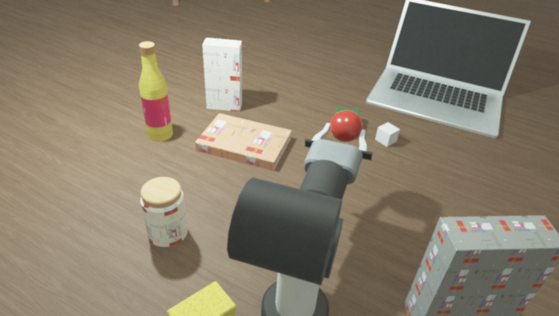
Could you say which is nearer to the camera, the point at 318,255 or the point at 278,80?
the point at 318,255

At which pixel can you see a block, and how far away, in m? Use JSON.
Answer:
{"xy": [387, 134], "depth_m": 1.036}

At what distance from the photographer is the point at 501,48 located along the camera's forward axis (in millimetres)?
1244

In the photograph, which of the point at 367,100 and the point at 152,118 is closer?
the point at 152,118

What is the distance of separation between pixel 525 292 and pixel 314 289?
30.0 centimetres

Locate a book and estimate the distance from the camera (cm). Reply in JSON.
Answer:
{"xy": [244, 141], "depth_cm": 99.7}

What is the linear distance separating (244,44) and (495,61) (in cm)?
78.6

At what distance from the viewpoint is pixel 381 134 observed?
1051 millimetres

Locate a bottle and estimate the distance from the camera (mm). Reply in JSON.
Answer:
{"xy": [154, 96], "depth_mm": 946}

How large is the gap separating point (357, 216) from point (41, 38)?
3.983ft

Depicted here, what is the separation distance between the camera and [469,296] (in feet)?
1.99

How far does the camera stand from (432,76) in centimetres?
132.1

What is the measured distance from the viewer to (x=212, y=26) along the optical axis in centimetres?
158.0

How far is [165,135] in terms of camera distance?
40.18 inches

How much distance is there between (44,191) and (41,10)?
3.437 feet

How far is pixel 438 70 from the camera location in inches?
51.68

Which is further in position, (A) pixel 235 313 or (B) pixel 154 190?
(B) pixel 154 190

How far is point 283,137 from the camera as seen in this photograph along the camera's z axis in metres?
1.02

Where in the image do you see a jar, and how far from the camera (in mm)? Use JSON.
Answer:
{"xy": [164, 211], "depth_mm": 718}

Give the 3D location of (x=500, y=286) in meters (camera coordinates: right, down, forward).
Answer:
(0.306, 0.177, 0.595)

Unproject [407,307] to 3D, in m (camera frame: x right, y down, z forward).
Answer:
(0.208, 0.244, 0.700)
